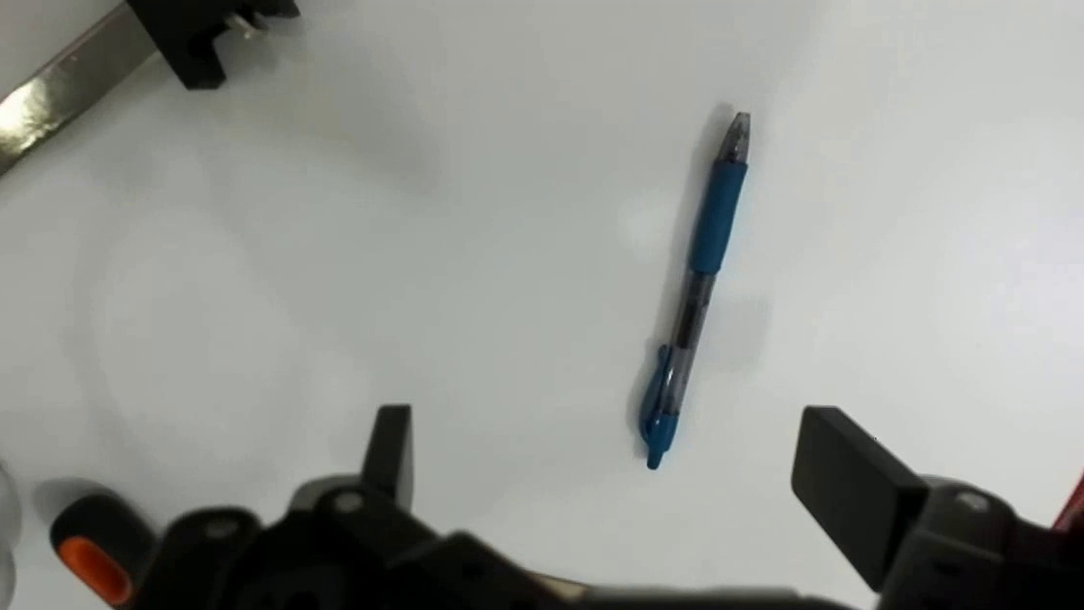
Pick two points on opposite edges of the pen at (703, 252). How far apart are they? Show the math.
Real span ≈ 13.9 cm
Edges: (646, 460), (743, 112)
Span in pixels = √((743 - 646)² + (460 - 112)²) = 361 px
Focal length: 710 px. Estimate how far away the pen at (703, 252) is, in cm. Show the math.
Distance from the camera = focal length · real span / span in pixels = 710 · 13.9 / 361 = 27.3 cm
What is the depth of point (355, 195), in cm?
25.8
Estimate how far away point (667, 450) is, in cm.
29.1
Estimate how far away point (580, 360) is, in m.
0.283
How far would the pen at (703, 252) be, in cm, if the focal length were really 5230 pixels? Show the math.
Distance from the camera = focal length · real span / span in pixels = 5230 · 13.9 / 361 = 201.4 cm
